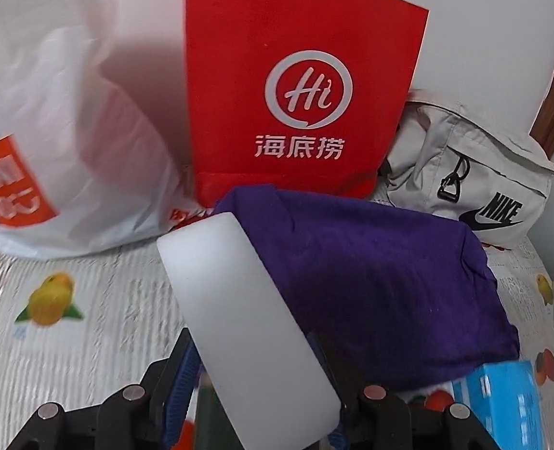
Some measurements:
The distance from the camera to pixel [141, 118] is two hundred forty-three millimetres.
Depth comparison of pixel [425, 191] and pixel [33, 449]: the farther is pixel [425, 191].
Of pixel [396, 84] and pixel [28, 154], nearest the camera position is pixel [28, 154].
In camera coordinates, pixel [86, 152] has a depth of one hundred seventy-eight millimetres.
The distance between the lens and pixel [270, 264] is three hundred one millimetres.
